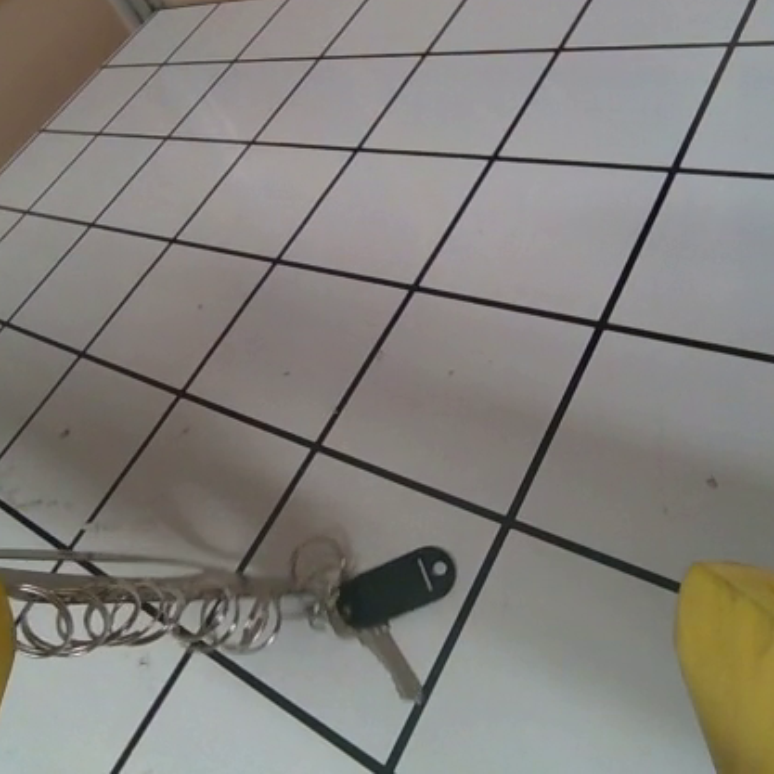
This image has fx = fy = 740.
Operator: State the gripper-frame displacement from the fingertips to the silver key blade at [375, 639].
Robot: 1.7 cm to the right, then 15.7 cm down, then 13.1 cm forward
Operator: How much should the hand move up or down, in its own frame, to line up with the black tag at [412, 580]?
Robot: 14.2 cm down
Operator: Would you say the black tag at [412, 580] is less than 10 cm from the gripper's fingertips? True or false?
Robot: false
